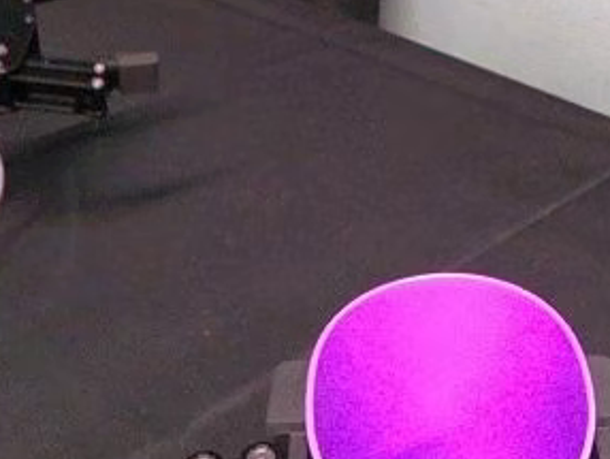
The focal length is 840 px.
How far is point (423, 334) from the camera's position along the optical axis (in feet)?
0.565

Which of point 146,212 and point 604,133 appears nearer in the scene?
point 146,212

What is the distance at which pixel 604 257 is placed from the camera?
0.390 m

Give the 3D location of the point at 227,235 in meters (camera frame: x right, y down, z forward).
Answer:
(-0.038, 0.002, 0.433)

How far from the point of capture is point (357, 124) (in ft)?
1.737

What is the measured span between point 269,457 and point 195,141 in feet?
1.285

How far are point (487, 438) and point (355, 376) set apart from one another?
0.105 feet

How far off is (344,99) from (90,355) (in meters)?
0.267

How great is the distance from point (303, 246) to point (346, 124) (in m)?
0.136

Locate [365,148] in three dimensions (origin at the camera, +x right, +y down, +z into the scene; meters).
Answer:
(0.037, -0.049, 0.500)

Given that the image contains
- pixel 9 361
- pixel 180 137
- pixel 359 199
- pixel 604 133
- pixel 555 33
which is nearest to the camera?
pixel 9 361

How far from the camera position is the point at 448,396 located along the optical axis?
7.01 inches

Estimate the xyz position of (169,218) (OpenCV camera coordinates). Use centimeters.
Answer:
(-7.0, -0.7, 45.1)

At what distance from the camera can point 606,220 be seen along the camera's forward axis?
41.5 cm

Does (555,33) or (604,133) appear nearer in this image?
(604,133)

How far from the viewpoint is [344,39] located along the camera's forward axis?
65.6cm

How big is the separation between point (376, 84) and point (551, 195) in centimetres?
18.2

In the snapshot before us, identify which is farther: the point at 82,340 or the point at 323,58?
the point at 323,58

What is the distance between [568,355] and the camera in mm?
156

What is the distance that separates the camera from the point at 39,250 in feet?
1.427

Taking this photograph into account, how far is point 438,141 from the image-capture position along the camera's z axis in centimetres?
50.2

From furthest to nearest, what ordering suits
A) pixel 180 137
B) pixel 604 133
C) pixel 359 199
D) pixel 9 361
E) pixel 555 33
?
pixel 555 33 > pixel 180 137 > pixel 604 133 > pixel 359 199 > pixel 9 361

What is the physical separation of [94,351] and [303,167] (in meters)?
0.172
